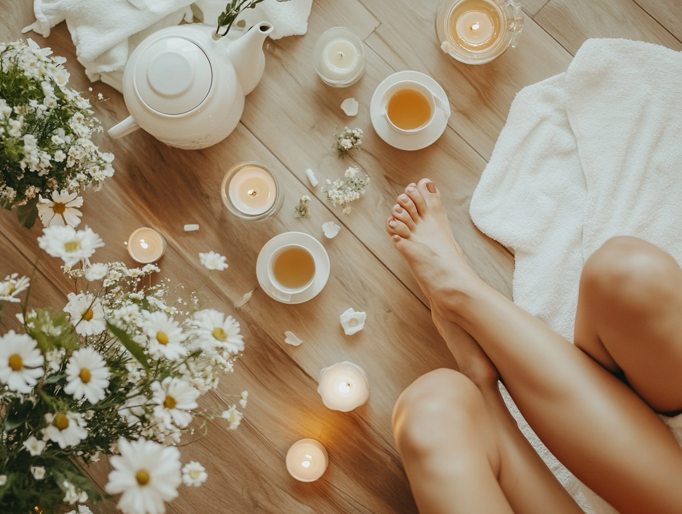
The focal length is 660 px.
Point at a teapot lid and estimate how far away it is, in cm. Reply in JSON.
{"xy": [173, 75], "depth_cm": 83.4}
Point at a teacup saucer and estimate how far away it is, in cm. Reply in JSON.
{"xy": [405, 138], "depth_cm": 99.4}
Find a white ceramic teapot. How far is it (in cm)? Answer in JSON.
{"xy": [190, 83], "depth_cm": 83.6}
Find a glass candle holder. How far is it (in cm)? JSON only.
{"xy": [252, 191], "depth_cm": 97.8}
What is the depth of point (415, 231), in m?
0.982
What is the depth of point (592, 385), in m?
0.826
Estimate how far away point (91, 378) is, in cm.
61.6
